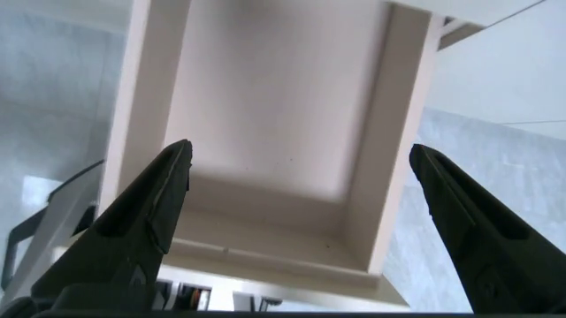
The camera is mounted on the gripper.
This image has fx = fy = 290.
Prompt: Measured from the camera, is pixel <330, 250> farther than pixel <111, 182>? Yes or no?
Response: yes

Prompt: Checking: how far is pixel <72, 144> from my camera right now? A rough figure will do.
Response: The estimated depth of pixel <72, 144> from the camera is 0.80 metres.

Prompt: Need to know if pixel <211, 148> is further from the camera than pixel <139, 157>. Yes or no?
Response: yes

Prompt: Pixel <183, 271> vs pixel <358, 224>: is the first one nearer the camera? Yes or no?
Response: yes

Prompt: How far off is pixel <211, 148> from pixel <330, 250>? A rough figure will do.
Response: Pixel <211, 148> lies at a distance from pixel <330, 250> of about 0.24 metres.

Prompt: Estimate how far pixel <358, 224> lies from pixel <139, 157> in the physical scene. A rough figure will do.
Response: The estimated distance from pixel <358, 224> to pixel <139, 157> is 0.32 metres.

